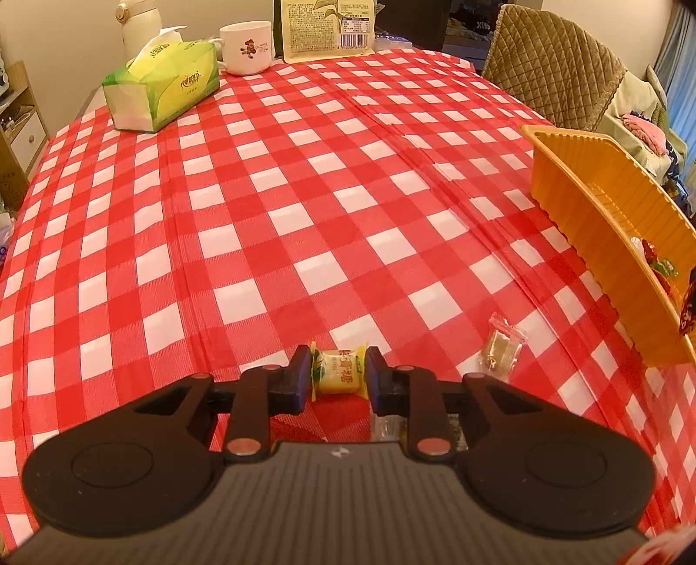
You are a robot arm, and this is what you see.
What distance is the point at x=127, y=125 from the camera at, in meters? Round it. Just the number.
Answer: 0.32
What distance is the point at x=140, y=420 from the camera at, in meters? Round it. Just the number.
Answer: 0.06
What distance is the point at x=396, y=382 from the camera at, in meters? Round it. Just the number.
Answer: 0.10
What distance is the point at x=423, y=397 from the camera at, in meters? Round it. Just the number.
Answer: 0.08
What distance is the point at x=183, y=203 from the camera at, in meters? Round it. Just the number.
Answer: 0.25
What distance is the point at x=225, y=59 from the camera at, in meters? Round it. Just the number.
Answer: 0.41
